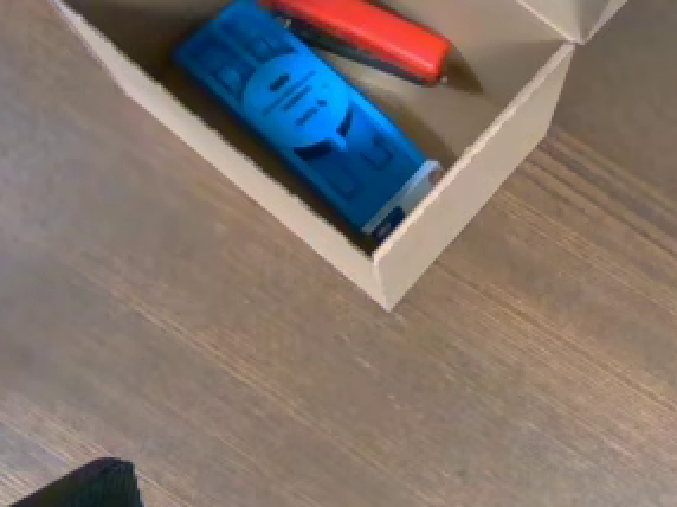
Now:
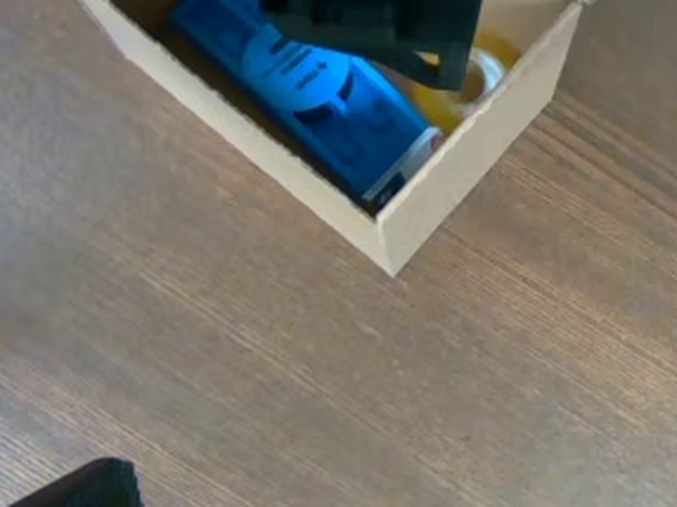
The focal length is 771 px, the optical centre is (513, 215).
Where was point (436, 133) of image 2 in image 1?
[435, 167]
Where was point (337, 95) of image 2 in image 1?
[336, 132]
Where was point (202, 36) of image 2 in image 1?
[202, 74]
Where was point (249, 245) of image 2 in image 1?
[247, 280]
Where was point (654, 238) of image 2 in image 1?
[648, 271]
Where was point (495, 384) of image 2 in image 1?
[491, 418]
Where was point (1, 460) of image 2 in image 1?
out of view
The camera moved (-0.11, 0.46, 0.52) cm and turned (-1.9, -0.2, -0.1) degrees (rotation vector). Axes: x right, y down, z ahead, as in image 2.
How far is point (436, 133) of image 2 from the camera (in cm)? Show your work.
Same point in image 1: (435, 167)
Lens distortion: small
Corrected for the turn = (435, 167) rotated by (1.9, 0.2, 0.1) degrees = (438, 141)
Shift in y = 141 − 133 = 8 px, too small to triangulate
Depth ≈ 40.0 cm
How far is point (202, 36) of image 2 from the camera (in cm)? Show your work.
Same point in image 1: (202, 74)
Lens distortion: small
Corrected for the turn = (202, 74) rotated by (1.9, 0.2, 0.1) degrees = (203, 47)
Shift in y = 47 − 36 = 11 px
Pixels from centre = 47 − 215 = -168 px
Depth = (focal length × move down − pixels from centre × move ahead) ÷ shift = (771 × 0.46 − (-168) × 0.52) ÷ 11 = (354.66 − (-87.36)) ÷ 11 = 442.02 ÷ 11 = 40.2 cm
